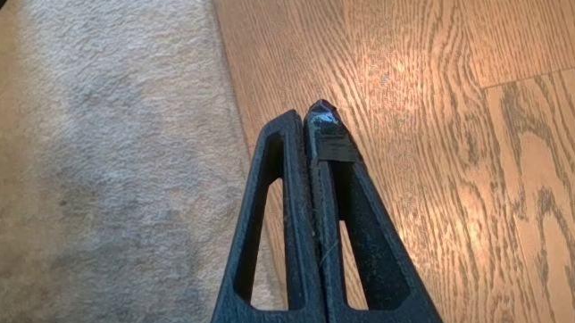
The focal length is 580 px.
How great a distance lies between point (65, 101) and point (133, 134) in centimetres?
8.9

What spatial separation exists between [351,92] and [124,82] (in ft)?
0.851

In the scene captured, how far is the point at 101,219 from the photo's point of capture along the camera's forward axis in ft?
2.104

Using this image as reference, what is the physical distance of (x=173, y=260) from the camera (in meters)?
0.640

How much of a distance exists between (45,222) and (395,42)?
1.470ft

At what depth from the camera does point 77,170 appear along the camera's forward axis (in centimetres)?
64.3

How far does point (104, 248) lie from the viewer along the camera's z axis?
640 mm

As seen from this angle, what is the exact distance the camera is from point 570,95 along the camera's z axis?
648 mm

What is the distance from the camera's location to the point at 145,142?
2.115 feet

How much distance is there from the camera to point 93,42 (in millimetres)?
649

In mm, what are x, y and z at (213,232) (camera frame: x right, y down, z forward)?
(-86, 80, 641)

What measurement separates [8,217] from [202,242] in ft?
0.746

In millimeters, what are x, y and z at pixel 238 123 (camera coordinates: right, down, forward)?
(-58, -43, 646)

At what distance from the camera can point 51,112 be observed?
0.646 meters

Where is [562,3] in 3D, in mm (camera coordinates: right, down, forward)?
(305, -177, 650)

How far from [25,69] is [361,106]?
39.1cm

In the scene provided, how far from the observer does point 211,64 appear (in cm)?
64.8

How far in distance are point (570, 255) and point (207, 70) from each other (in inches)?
17.85
